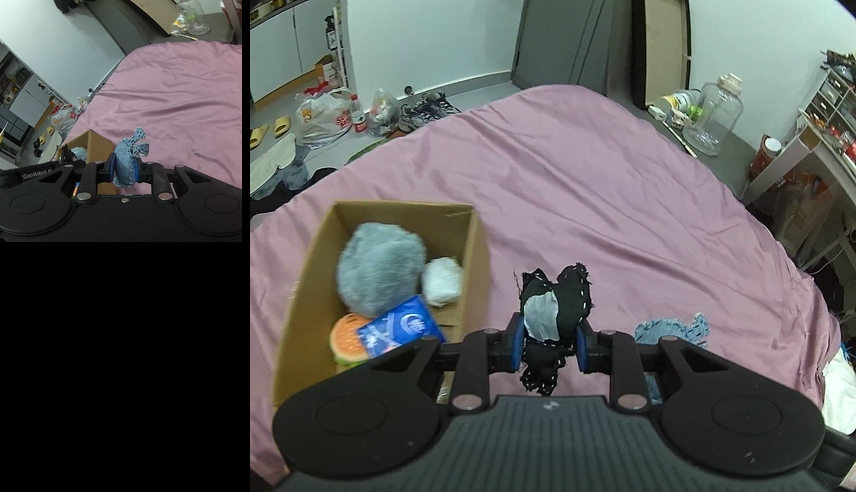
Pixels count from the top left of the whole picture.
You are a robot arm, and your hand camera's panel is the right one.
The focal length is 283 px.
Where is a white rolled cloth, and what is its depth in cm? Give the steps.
Location: (441, 280)
Edge pixels: (441, 257), (441, 307)
Apparent size = 307 − 257 = 50 px
Actual size ≈ 4.8 cm
Depth = focal length × actual size / apparent size = 283 × 4.8 / 50 = 27.2 cm
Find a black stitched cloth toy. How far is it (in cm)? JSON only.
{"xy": [557, 302], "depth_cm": 13.0}
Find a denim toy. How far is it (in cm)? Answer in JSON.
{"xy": [675, 327], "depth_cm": 17.6}
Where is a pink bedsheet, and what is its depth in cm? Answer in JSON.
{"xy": [591, 181], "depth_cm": 39.9}
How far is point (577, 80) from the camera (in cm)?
116.4
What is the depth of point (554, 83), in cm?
127.3
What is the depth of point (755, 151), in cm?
72.1
